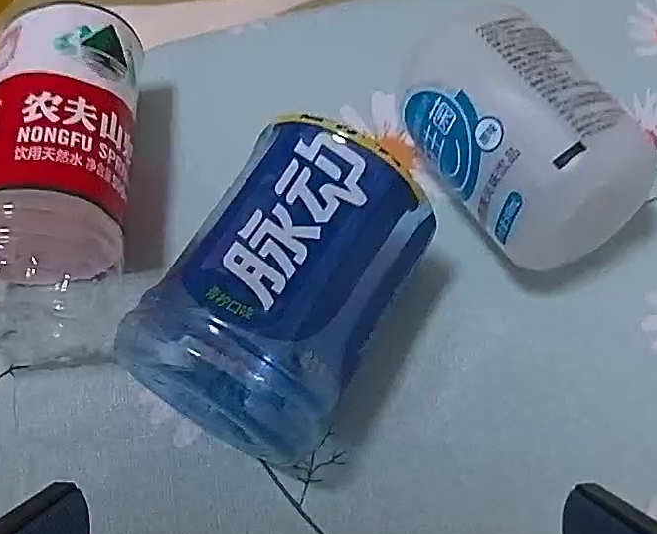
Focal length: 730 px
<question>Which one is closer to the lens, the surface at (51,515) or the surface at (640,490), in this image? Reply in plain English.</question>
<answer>the surface at (51,515)</answer>
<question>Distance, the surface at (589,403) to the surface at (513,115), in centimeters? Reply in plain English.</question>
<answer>About 9 centimetres, straight-line.</answer>
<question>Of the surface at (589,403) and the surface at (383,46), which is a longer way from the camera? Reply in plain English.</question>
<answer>The surface at (383,46) is further.</answer>
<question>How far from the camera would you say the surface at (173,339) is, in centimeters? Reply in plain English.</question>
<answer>Its depth is about 19 centimetres.</answer>
